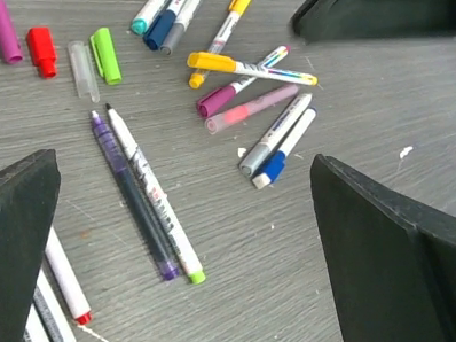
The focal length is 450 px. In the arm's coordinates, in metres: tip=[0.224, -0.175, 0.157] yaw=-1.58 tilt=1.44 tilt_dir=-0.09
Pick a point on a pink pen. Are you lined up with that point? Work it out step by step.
Pink pen: at (240, 113)
Where the gripper would land if lowered straight down: (57, 249)
Gap right in the image ≈ 0.129 m
Gap up in the image ≈ 0.124 m
Image right, in the arm's axes = (cos(yaw), sin(yaw)) = (cos(-1.58), sin(-1.58)) = (-0.009, -1.000)
Image up, in the arm's axes = (-sin(yaw), cos(yaw)) = (1.000, -0.009)
Move = gap right × image right + gap up × image up = 0.129 × (-0.009, -1.000) + 0.124 × (1.000, -0.009) = (0.123, -0.130) m
Target = tip + move = (0.224, -0.175) + (0.123, -0.130) = (0.347, -0.305) m
Distance to move = √(0.123² + (-0.130)²) = 0.179 m
Lined up (within 0.02 m)? 0.179 ≥ 0.02, so no
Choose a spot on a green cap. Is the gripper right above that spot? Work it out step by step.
Green cap: at (102, 44)
Where the gripper would land if lowered straight down: (57, 249)
Gap right in the image ≈ 0.008 m
Gap up in the image ≈ 0.143 m
Image right, in the arm's axes = (cos(yaw), sin(yaw)) = (cos(-1.58), sin(-1.58)) = (-0.009, -1.000)
Image up, in the arm's axes = (-sin(yaw), cos(yaw)) = (1.000, -0.009)
Move = gap right × image right + gap up × image up = 0.008 × (-0.009, -1.000) + 0.143 × (1.000, -0.009) = (0.143, -0.009) m
Target = tip + move = (0.224, -0.175) + (0.143, -0.009) = (0.367, -0.184) m
Distance to move = √(0.143² + (-0.009)²) = 0.143 m
Lined up (within 0.02 m)? 0.143 ≥ 0.02, so no
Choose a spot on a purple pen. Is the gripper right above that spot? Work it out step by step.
Purple pen: at (146, 218)
Where the gripper would land if lowered straight down: (57, 249)
Gap right in the image ≈ 0.053 m
Gap up in the image ≈ 0.025 m
Image right, in the arm's axes = (cos(yaw), sin(yaw)) = (cos(-1.58), sin(-1.58)) = (-0.009, -1.000)
Image up, in the arm's axes = (-sin(yaw), cos(yaw)) = (1.000, -0.009)
Move = gap right × image right + gap up × image up = 0.053 × (-0.009, -1.000) + 0.025 × (1.000, -0.009) = (0.025, -0.053) m
Target = tip + move = (0.224, -0.175) + (0.025, -0.053) = (0.249, -0.228) m
Distance to move = √(0.025² + (-0.053)²) = 0.059 m
Lined up (within 0.02 m)? 0.059 ≥ 0.02, so no
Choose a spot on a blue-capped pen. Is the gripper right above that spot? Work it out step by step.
Blue-capped pen: at (156, 35)
Where the gripper would land if lowered straight down: (57, 249)
Gap right in the image ≈ 0.049 m
Gap up in the image ≈ 0.169 m
Image right, in the arm's axes = (cos(yaw), sin(yaw)) = (cos(-1.58), sin(-1.58)) = (-0.009, -1.000)
Image up, in the arm's axes = (-sin(yaw), cos(yaw)) = (1.000, -0.009)
Move = gap right × image right + gap up × image up = 0.049 × (-0.009, -1.000) + 0.169 × (1.000, -0.009) = (0.169, -0.051) m
Target = tip + move = (0.224, -0.175) + (0.169, -0.051) = (0.393, -0.226) m
Distance to move = √(0.169² + (-0.051)²) = 0.177 m
Lined up (within 0.02 m)? 0.177 ≥ 0.02, so no
